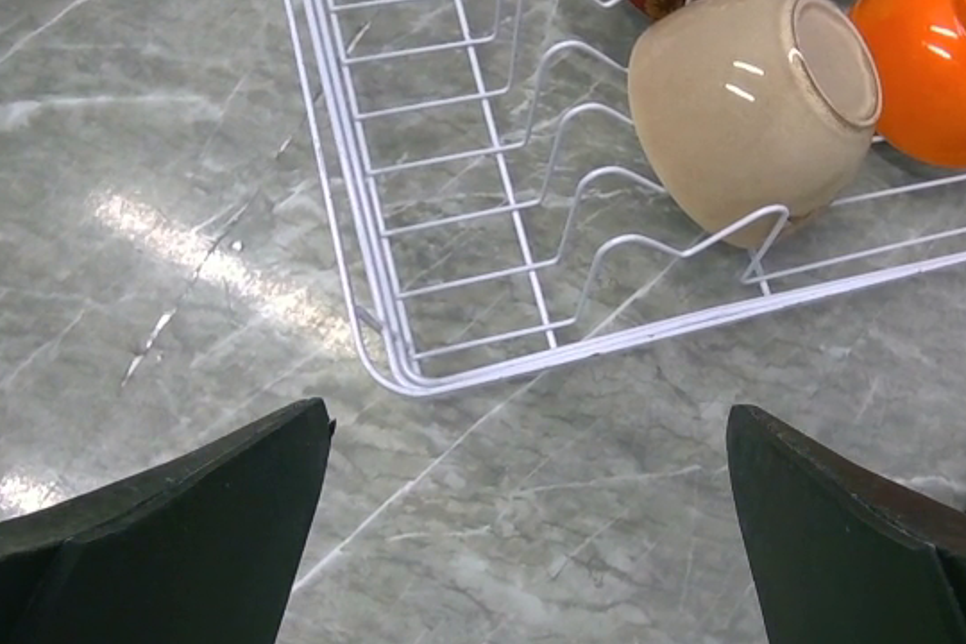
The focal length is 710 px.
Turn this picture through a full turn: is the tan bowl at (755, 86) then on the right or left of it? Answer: right
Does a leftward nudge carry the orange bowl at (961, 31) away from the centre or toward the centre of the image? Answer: toward the centre
